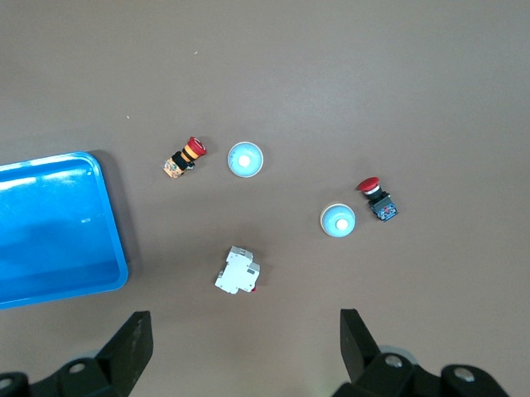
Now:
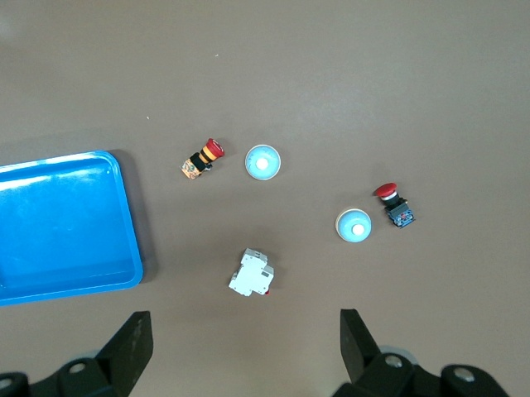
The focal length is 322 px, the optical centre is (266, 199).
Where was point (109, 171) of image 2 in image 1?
[90, 172]
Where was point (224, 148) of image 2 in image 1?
[205, 146]
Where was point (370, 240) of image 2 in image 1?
[354, 234]
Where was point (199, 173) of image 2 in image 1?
[182, 172]
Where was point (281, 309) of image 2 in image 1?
[268, 306]
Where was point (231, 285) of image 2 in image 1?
[217, 284]
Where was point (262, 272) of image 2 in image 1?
[248, 269]
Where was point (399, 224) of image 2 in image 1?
[383, 218]
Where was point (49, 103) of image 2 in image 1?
[26, 105]
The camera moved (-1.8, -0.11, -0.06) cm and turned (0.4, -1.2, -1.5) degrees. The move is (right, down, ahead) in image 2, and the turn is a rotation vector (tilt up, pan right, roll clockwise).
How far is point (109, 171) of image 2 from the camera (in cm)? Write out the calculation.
Match in image 1: (90, 172)
Lens distortion: small
Without the rotation = (90, 172) rotated by (-0.4, 1.2, 1.5) degrees = (99, 170)
Parallax in x = 99 - 109 = -10 px
Pixels from centre = 99 - 266 = -167 px
Depth = (focal length * move right - pixels from centre * move ahead) / parallax = (322 * (-1.8) - (-167) * (-0.06)) / (-10) = (-579.6 - 10.02) / (-10) = -589.62 / (-10) = 59.0 cm
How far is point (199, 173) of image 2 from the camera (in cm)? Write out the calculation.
Match in image 1: (182, 172)
Lens distortion: small
Without the rotation = (182, 172) rotated by (-0.4, 1.2, 1.5) degrees = (190, 172)
Parallax in x = 190 - 199 = -9 px, too small to triangulate
Estimated depth: about 56.9 cm
